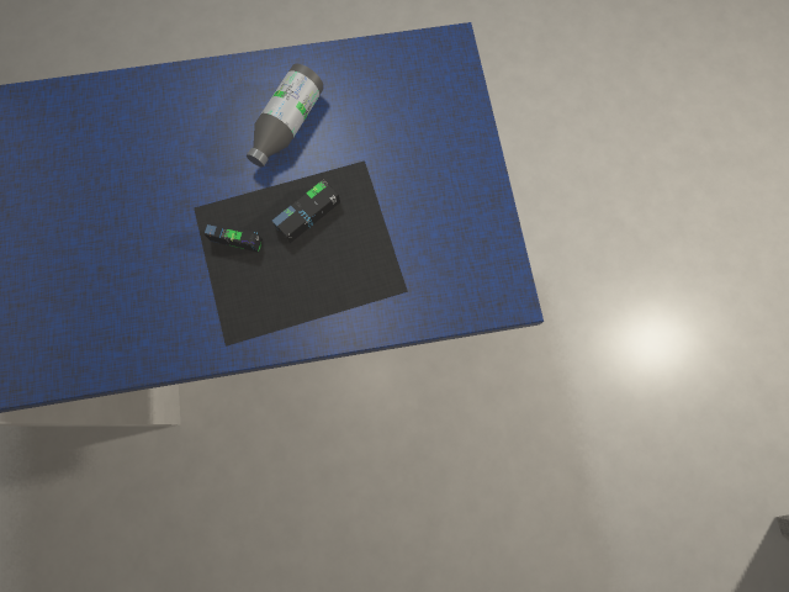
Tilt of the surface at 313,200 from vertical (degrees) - 90°
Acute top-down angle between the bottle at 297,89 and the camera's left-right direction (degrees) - 63°
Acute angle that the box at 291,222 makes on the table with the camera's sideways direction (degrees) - 42°
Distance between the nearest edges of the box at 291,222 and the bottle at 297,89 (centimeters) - 7.8 centimetres
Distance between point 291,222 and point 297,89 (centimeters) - 20.8 centimetres
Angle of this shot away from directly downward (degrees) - 14°
